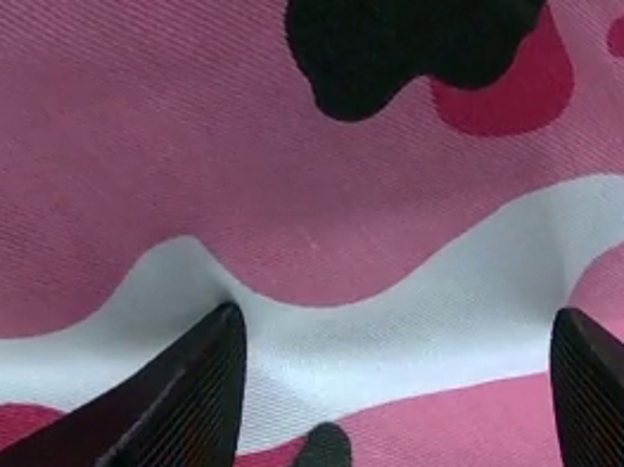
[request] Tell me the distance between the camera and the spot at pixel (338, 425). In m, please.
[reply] 0.160 m
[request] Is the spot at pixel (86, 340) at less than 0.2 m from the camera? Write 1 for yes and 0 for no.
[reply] 1
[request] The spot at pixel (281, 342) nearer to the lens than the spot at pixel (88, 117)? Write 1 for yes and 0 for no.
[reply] 0
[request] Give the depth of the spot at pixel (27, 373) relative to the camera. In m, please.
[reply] 0.144 m
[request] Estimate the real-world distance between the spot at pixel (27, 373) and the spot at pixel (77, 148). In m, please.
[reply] 0.038 m
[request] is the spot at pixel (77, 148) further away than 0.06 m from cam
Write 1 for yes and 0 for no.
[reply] 1
